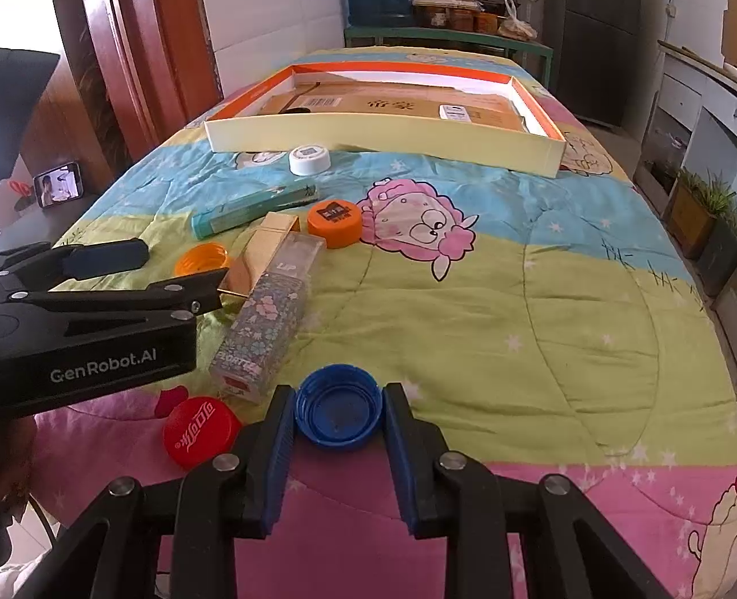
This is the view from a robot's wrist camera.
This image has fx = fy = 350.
**In this picture, how far from the camera is the point at <464, 440>? I need it in mm.**
about 116 mm

**In this picture, how far from the camera is the point at <379, 547>? I need it in mm.**
about 92 mm

**In this picture, how far from the camera is the point at <615, 478>? I need it in mm.**
about 99 mm

**In this picture, how far from the camera is the point at <394, 436>? I need it in mm.**
about 94 mm

**In this picture, how far from the camera is the point at <525, 264>? I need it in mm.**
about 176 mm

**In this picture, how far from the camera is the point at <592, 221>? I need it in mm.**
about 204 mm

**Find the depth of the point at <129, 393>. I need it in mm.**
about 128 mm

**How far is the point at <129, 393> to the point at <592, 221>? I need it in mm.**
about 291 mm

